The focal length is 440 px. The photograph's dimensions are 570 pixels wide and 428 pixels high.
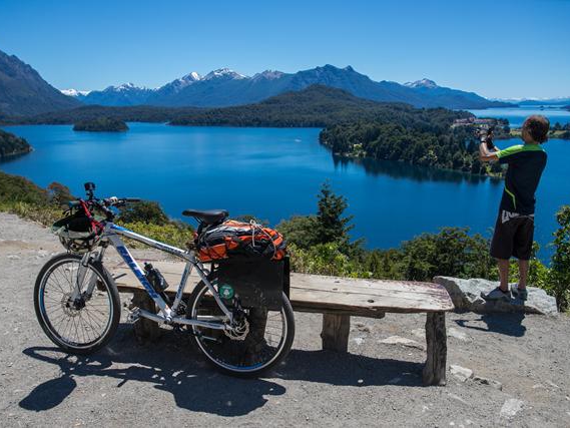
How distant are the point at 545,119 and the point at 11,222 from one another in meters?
10.3

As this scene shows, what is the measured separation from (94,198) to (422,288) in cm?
278

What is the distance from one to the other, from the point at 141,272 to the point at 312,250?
8208 millimetres

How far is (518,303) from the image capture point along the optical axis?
4999 millimetres

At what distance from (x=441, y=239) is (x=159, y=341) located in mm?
27634

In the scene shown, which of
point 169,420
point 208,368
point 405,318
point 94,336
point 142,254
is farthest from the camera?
point 142,254

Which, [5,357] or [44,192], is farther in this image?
[44,192]

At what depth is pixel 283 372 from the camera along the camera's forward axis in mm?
3510

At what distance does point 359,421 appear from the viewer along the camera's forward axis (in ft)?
9.53

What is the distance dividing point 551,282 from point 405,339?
3170 mm

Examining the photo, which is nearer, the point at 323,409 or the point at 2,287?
the point at 323,409

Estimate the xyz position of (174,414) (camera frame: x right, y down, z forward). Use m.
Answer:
(-0.74, 1.34, 2.95)

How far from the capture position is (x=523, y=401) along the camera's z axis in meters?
3.21

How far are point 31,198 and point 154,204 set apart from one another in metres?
24.3

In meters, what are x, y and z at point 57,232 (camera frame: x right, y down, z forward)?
(-1.80, 0.14, 3.52)

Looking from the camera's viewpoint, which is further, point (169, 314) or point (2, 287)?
point (2, 287)

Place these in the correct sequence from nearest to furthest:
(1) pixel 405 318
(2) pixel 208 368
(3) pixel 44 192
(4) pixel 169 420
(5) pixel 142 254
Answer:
1. (4) pixel 169 420
2. (2) pixel 208 368
3. (1) pixel 405 318
4. (5) pixel 142 254
5. (3) pixel 44 192

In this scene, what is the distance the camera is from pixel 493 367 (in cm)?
387

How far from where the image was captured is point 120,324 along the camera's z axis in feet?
14.1

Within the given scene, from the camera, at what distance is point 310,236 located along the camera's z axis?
3647cm

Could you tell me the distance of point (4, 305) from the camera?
4759 mm

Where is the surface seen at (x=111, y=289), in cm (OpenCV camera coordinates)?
(-137, 59, 349)

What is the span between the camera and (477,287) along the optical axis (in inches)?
206
